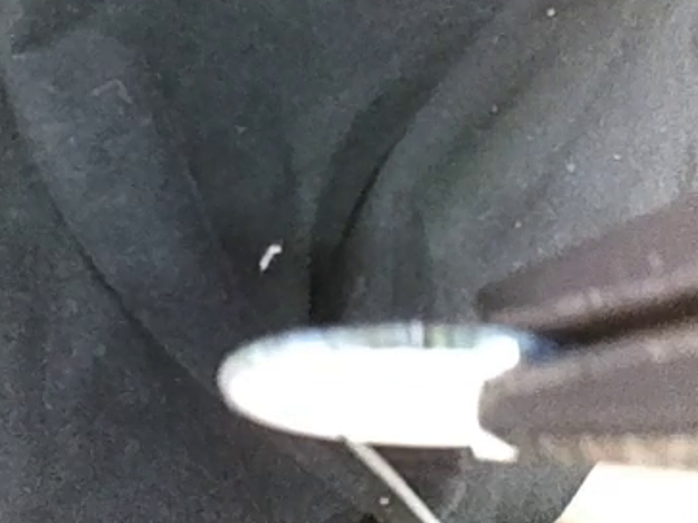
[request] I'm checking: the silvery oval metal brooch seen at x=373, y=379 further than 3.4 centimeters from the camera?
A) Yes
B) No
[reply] A
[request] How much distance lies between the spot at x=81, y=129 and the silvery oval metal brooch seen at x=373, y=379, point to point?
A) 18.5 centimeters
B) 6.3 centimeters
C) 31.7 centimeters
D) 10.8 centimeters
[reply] D
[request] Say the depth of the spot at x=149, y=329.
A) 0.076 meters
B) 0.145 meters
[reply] B
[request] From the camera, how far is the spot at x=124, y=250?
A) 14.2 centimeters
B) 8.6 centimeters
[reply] A
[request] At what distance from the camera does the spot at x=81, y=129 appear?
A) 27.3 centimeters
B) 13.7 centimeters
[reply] B
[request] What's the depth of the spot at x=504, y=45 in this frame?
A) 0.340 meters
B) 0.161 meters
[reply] B
